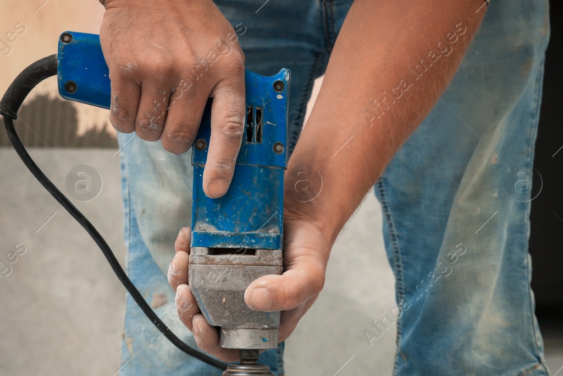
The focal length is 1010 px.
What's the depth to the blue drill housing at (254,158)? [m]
0.914 m
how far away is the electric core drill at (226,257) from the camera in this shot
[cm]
90.4 cm
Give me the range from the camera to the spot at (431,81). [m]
1.035 m
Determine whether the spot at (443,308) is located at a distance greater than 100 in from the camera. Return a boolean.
False
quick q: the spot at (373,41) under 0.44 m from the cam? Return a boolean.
False
